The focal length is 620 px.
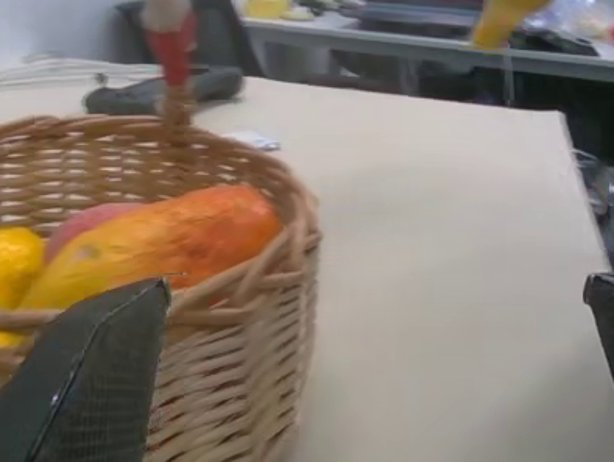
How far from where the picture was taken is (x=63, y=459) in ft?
0.20

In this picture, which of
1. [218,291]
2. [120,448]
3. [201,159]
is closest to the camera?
[120,448]

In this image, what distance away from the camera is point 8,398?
0.210 feet

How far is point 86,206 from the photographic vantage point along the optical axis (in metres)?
0.36

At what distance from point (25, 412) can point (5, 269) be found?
0.23 metres

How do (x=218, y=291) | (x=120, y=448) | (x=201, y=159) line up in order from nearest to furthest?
1. (x=120, y=448)
2. (x=218, y=291)
3. (x=201, y=159)

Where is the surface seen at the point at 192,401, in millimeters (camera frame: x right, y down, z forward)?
(-36, 53, 190)

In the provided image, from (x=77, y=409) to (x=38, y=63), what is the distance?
897 mm

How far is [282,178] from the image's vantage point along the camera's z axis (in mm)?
272

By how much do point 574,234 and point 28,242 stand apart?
0.40m

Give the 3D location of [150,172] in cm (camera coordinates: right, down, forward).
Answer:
(-8.9, -3.3, 35.1)

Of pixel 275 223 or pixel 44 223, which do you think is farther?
pixel 44 223

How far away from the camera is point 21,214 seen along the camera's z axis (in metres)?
0.34

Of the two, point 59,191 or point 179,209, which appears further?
point 59,191

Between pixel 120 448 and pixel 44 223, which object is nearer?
pixel 120 448

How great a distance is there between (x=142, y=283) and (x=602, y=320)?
0.07 m

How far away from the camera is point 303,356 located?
24.8 cm

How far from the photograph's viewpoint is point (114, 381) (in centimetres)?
7.7

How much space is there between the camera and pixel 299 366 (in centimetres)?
24.1

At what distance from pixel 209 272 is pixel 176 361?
0.129 ft

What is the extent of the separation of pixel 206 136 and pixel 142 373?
0.834 ft

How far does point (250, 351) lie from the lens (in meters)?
0.20

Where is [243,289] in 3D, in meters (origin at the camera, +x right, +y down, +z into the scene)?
(-0.019, 0.018, 0.189)
